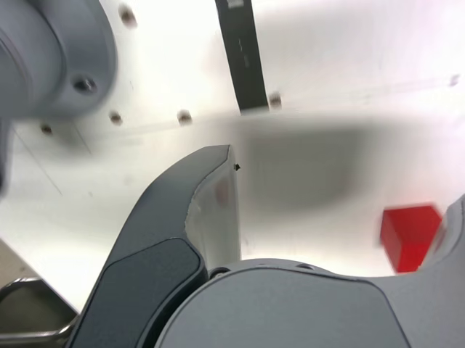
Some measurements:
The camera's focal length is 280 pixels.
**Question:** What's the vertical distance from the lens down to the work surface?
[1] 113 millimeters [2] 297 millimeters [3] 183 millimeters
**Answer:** 3

